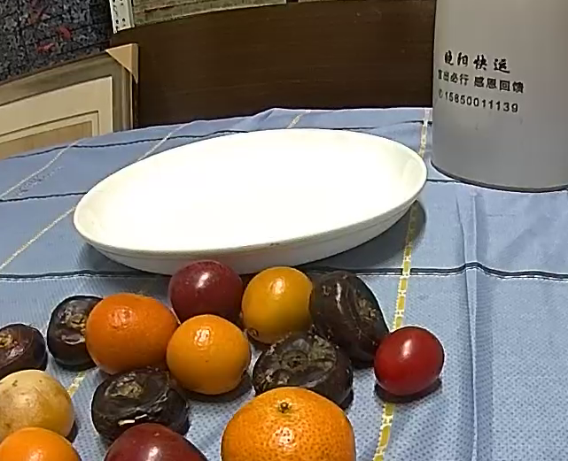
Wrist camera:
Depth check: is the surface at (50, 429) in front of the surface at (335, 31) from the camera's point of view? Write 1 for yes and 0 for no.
1

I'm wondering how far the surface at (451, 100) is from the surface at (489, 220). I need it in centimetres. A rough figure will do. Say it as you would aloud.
Twelve centimetres.

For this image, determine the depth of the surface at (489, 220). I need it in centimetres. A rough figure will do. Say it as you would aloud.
Thirty-eight centimetres.

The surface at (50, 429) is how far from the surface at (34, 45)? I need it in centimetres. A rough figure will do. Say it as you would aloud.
One hundred fifty-two centimetres.

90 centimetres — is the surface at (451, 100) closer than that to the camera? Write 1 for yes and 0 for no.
1

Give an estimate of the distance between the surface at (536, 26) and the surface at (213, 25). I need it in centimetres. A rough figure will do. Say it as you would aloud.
Ninety-nine centimetres.

